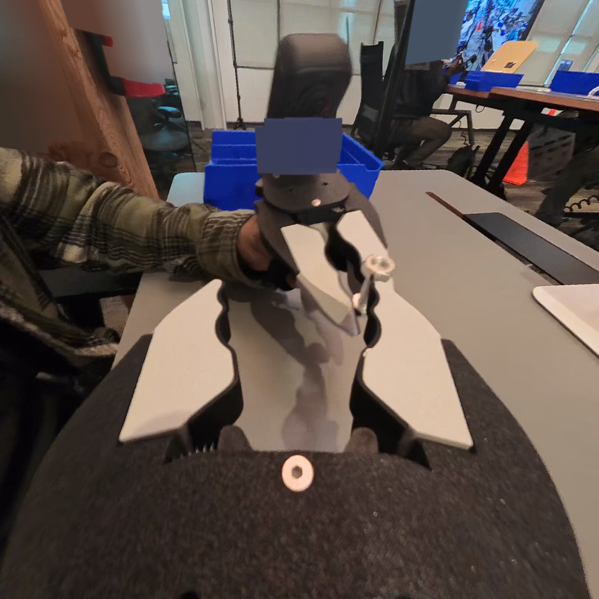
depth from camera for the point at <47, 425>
Depth: 233 mm.
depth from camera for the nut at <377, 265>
Depth: 146 mm.
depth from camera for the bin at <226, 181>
Depth: 378 mm.
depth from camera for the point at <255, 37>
Depth: 3617 mm.
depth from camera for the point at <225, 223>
Depth: 265 mm.
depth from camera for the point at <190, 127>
Depth: 3937 mm.
